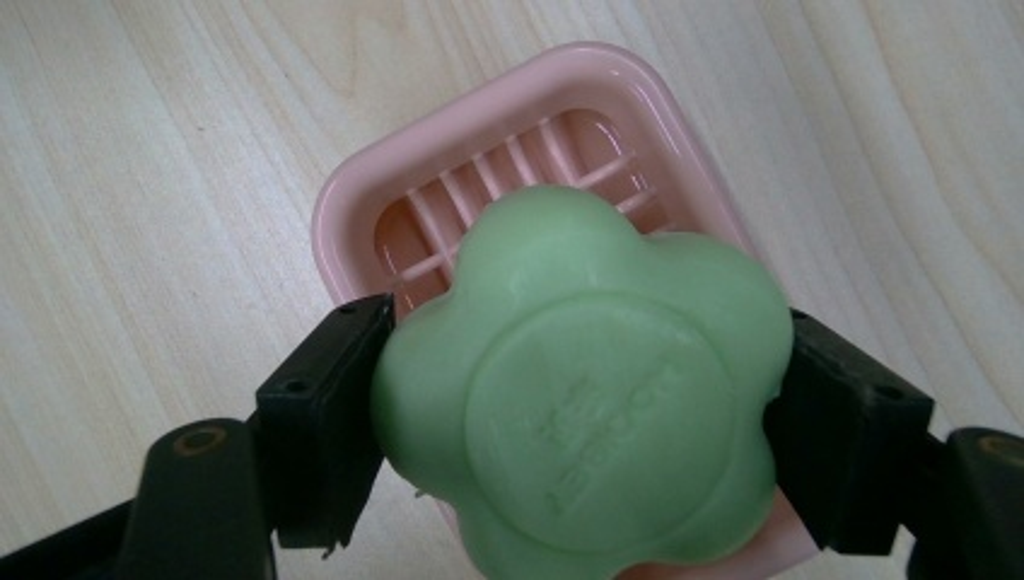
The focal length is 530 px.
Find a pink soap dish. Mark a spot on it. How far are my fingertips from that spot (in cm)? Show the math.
Where the fingertips would meet: at (552, 320), depth ~ 11.2 cm
Pink soap dish: at (573, 124), depth ~ 11.8 cm
Ahead = object depth - fingertip depth = 11.8 - 11.2 = 0.6 cm
Right of the fingertips ~ 0.5 cm
Down from the fingertips ~ -4.4 cm
Total distance = sqrt(ahead**2 + right**2 + down**2) = sqrt(0.6**2 + 0.5**2 + (-4.4)**2) = 4.5 cm
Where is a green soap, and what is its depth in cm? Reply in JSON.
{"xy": [578, 380], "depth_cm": 6.9}
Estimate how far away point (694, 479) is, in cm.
7.2
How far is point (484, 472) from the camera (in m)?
0.072
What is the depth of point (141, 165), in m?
0.150
